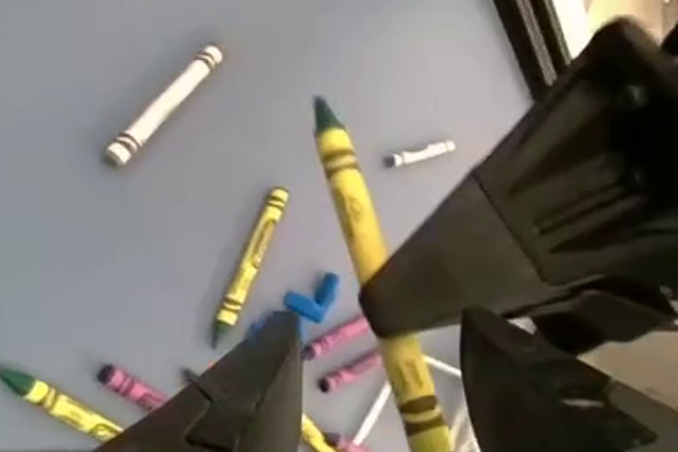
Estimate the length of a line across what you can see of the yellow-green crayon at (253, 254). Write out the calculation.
Actual size ≈ 9.0 cm
Edges: (214, 345), (282, 188)
Apparent size = sqrt((282 - 214)^2 + (345 - 188)^2) = 171 px
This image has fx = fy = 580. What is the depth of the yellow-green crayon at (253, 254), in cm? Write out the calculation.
Depth = focal length * actual size / apparent size = 580 * 9.0 / 171 = 30.5 cm
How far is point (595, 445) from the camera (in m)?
0.063
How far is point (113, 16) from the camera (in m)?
0.245
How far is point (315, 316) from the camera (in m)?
0.325
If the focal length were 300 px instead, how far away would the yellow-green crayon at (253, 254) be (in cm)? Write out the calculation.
Depth = focal length * actual size / apparent size = 300 * 9.0 / 171 = 15.8 cm
